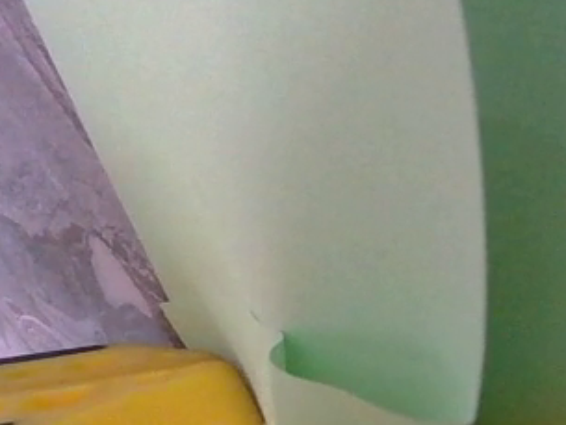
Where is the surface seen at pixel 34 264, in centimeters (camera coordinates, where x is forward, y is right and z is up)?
(19.4, -6.4, -1.3)

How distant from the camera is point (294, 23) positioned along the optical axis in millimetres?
71

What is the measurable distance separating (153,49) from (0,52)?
2.46 inches

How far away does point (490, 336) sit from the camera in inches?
2.79

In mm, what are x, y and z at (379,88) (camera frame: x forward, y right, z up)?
(66, 9, 11)

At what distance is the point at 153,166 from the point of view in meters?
0.11

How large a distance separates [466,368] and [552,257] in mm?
17

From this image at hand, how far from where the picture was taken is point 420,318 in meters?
0.07

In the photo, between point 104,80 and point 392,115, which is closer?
point 392,115

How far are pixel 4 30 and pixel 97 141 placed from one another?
0.102 feet

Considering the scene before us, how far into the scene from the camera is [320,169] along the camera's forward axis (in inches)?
3.06

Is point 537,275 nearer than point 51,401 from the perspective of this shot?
Yes

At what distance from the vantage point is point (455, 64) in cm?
5.9

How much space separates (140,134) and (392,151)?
0.06m

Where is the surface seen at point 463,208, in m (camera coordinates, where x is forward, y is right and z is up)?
(0.065, 0.016, 0.000)

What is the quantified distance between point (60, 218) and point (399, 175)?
0.11 m

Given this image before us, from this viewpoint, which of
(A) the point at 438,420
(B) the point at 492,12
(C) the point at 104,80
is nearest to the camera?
(B) the point at 492,12

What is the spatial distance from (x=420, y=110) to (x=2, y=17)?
0.10 m

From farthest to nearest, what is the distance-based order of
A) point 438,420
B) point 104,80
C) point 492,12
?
point 104,80 → point 438,420 → point 492,12

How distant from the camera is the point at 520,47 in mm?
55

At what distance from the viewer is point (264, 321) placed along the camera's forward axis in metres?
0.10

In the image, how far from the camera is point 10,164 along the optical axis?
0.17 metres

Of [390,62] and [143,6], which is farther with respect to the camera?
[143,6]
